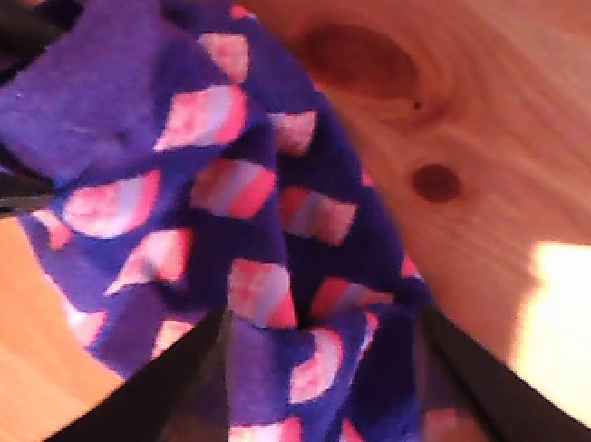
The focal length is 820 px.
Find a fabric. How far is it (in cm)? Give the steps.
Position in the image: (209, 174)
Edges: (76, 336), (341, 128)
Apparent span = sqrt((341 - 76)**2 + (336 - 128)**2) = 337 px
Real span ~ 8.8 cm
Distance from the camera = focal length * real span / apparent span = 820 * 8.8 / 337 = 21.4 cm
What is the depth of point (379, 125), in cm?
23.7
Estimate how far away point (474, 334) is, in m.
0.242
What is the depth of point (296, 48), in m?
0.239
